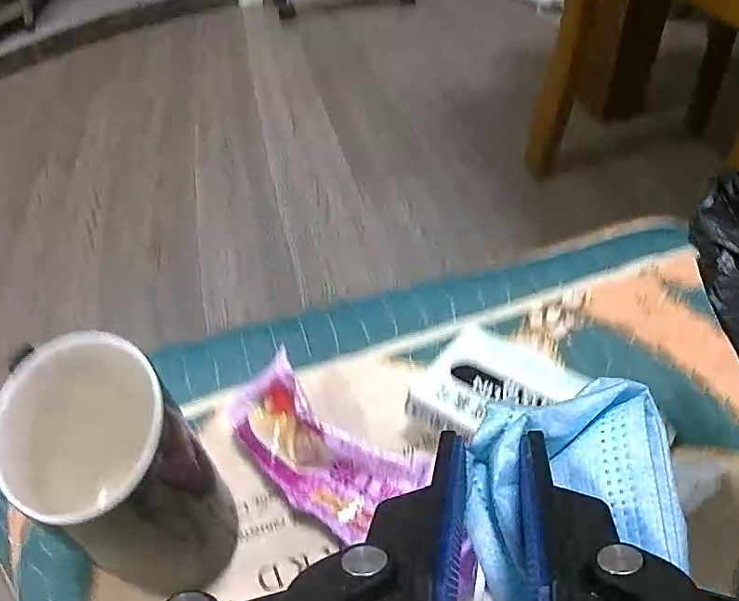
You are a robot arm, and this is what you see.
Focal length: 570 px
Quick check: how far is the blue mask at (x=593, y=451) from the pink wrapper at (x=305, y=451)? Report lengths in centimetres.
18.5 cm.
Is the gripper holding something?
Yes, it is.
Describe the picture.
A gripper holds a blue face mask above a patterned surface with a mug, a shiny wrapper and a small white box, with a wood-look floor and wooden furniture legs beyond.
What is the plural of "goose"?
Geese.
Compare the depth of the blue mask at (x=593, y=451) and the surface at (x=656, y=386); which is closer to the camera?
The blue mask at (x=593, y=451).
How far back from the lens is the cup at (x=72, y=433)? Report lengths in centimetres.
22.8 cm.
